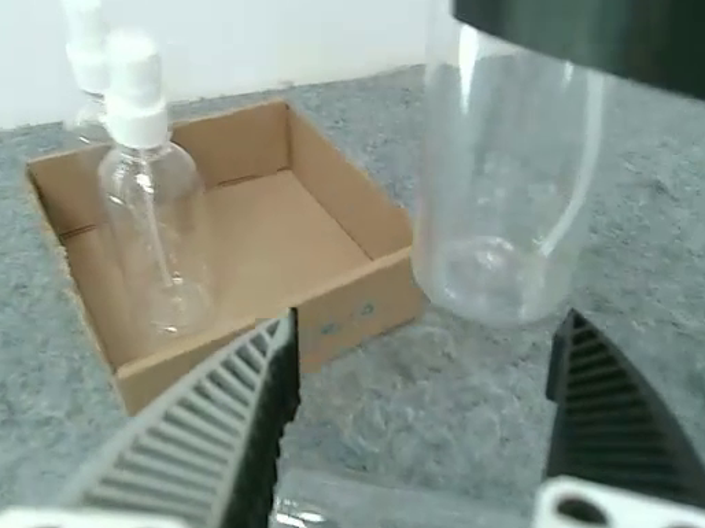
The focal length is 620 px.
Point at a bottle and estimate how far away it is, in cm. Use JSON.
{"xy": [150, 178], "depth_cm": 26.1}
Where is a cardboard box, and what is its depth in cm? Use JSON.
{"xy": [312, 239], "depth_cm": 37.5}
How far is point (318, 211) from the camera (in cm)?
39.4
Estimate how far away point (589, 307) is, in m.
0.35
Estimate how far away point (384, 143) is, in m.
0.46
